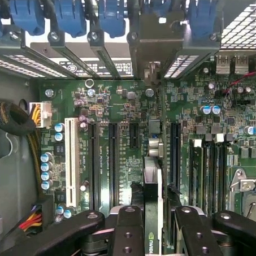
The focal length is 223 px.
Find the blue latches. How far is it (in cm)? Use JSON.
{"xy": [113, 12], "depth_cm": 9.9}
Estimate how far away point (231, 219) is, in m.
0.095
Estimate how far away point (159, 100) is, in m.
0.223
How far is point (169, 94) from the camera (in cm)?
22.4
